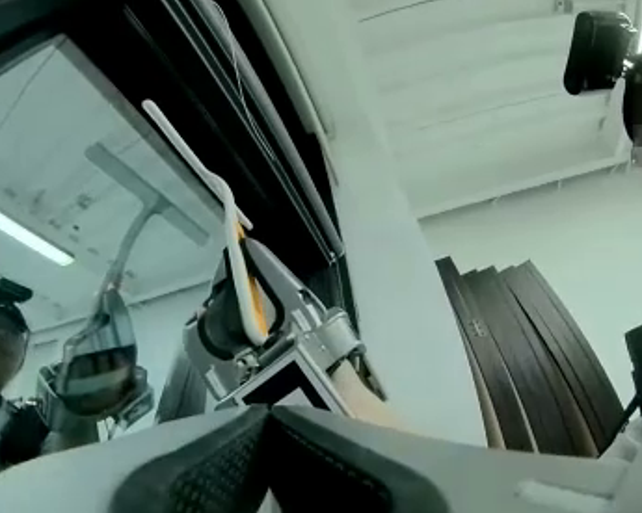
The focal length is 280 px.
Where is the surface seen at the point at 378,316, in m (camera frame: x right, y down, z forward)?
(0.150, 0.153, 0.718)

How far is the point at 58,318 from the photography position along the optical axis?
9.767 ft

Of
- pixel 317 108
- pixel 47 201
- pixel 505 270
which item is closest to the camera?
pixel 505 270

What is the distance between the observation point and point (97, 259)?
2.108 metres

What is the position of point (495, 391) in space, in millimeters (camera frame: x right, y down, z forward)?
(436, 316, 611)

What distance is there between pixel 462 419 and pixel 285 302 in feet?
1.829

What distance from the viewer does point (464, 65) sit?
1.327 metres

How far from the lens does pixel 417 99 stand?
1.475 metres

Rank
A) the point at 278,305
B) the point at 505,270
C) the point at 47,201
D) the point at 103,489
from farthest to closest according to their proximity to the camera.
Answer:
the point at 47,201
the point at 505,270
the point at 278,305
the point at 103,489

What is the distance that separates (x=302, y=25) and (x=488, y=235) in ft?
5.558

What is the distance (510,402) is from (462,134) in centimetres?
160.0

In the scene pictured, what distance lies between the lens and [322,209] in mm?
685

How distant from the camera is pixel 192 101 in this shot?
0.387 metres

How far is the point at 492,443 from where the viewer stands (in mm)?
537

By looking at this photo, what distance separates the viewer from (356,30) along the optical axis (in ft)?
3.770

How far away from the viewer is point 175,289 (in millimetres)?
2377

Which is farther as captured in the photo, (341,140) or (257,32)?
(341,140)

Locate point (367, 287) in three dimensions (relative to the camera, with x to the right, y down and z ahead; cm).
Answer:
(12.8, 8.3, 77.1)

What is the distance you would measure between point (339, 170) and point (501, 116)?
1.288 m

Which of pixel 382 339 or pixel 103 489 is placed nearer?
pixel 103 489

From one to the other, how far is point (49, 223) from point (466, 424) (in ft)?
9.355

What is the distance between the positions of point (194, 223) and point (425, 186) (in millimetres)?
1698
